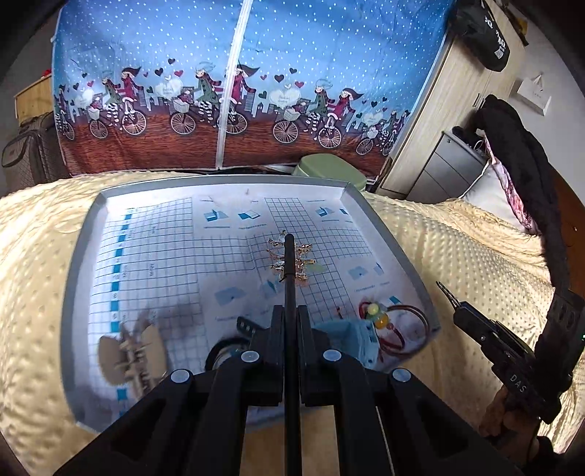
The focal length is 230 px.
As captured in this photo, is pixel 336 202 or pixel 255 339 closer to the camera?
pixel 255 339

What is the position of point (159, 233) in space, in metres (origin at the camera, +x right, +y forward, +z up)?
(-0.137, 0.210, 0.023)

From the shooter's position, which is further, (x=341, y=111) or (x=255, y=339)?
(x=341, y=111)

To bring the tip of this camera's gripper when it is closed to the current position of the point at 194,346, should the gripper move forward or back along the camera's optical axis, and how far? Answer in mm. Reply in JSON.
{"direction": "forward", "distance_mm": 29}

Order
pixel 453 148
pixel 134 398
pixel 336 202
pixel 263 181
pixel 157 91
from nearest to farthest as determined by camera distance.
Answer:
1. pixel 134 398
2. pixel 263 181
3. pixel 336 202
4. pixel 157 91
5. pixel 453 148

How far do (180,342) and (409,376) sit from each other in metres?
0.164

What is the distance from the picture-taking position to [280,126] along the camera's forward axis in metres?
0.699

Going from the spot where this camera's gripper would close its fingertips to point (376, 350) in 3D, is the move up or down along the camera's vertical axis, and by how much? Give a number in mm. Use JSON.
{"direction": "down", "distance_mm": 37}

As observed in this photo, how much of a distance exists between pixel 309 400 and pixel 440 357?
0.783ft

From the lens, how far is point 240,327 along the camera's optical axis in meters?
0.179

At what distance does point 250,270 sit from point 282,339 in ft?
0.444

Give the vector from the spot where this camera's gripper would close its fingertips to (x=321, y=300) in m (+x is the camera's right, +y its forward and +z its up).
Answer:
(0.032, 0.087, -0.010)

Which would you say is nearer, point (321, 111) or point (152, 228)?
point (152, 228)

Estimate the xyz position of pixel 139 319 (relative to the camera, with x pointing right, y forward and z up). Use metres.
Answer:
(-0.127, 0.155, -0.054)

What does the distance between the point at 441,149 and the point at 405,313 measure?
3.690 feet

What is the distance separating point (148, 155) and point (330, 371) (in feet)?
3.021

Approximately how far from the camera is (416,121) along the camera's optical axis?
0.818 meters

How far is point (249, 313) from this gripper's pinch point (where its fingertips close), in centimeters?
7.1

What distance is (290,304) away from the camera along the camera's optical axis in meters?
0.121

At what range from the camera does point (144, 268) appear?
18.3 cm

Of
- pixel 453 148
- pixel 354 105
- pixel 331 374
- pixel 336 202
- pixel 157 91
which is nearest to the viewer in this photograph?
pixel 331 374

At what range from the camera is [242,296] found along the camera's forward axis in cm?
19.9

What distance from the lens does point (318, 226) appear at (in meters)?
0.283

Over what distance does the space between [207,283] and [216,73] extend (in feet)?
2.169

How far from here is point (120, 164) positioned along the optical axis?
0.664 meters

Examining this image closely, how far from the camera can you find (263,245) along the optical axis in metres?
0.242

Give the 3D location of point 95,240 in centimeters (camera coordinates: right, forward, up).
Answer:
(-20.5, 17.2, 1.6)
